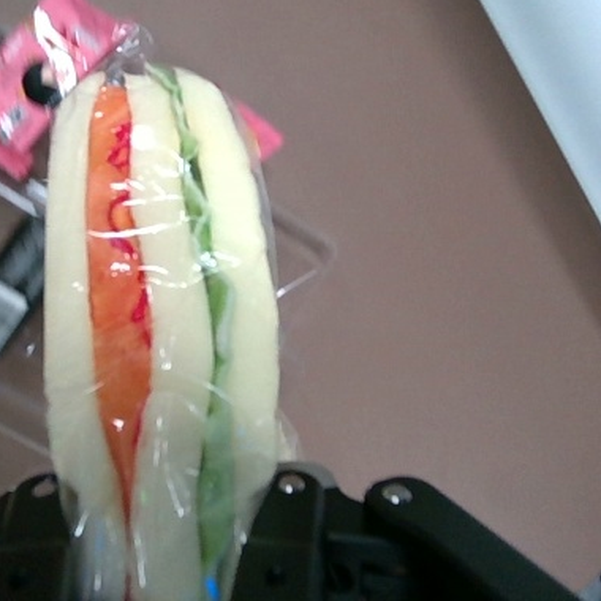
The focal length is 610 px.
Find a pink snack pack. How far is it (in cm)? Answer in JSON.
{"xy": [68, 35], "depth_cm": 36.9}
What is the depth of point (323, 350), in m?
0.475
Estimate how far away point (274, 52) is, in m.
0.462
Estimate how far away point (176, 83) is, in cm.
14.3
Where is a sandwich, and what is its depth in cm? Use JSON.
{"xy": [160, 277], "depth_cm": 12.0}
